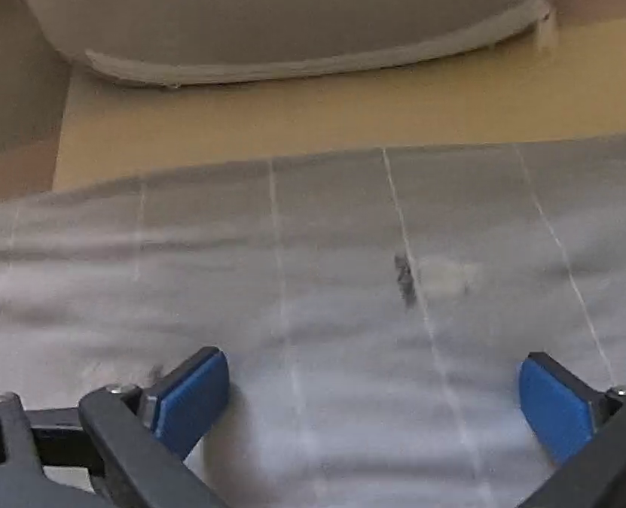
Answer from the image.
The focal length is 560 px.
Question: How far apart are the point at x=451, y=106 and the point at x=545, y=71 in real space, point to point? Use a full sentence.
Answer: Measured in 3D, the distance from the point at x=451, y=106 to the point at x=545, y=71 is 0.051 m.

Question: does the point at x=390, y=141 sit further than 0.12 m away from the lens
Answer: yes

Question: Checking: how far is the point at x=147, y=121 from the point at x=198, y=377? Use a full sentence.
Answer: Between the point at x=147, y=121 and the point at x=198, y=377, the distance is 0.134 m.

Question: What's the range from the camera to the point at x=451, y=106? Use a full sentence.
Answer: The photo places the point at x=451, y=106 at a depth of 0.211 m.

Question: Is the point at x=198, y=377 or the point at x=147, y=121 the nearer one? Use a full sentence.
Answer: For the point at x=198, y=377 versus the point at x=147, y=121, closer to the camera is the point at x=198, y=377.

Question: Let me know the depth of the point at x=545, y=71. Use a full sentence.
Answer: The point at x=545, y=71 sits 0.220 m from the camera.

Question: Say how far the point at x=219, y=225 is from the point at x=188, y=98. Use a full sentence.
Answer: The real-world distance between the point at x=219, y=225 and the point at x=188, y=98 is approximately 0.074 m.

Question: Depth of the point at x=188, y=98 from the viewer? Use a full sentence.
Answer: The point at x=188, y=98 appears at a camera distance of 0.229 m.

